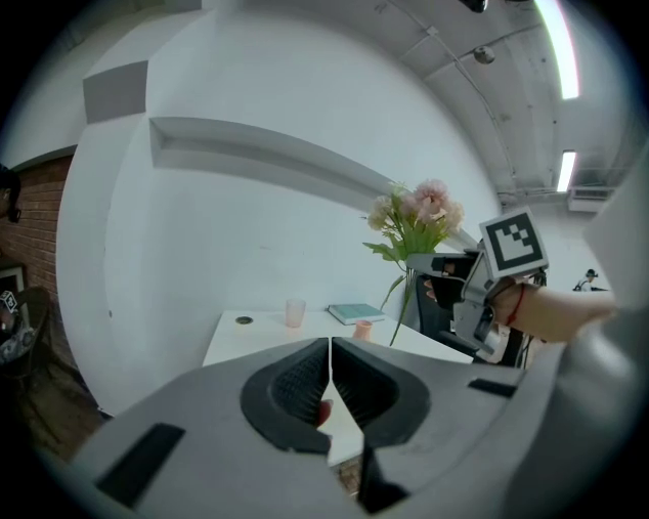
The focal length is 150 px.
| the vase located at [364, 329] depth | 37 centimeters |
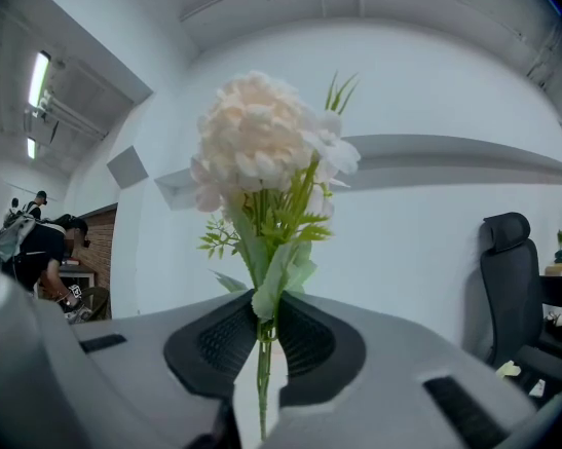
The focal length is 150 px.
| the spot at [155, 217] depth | 71 centimeters |
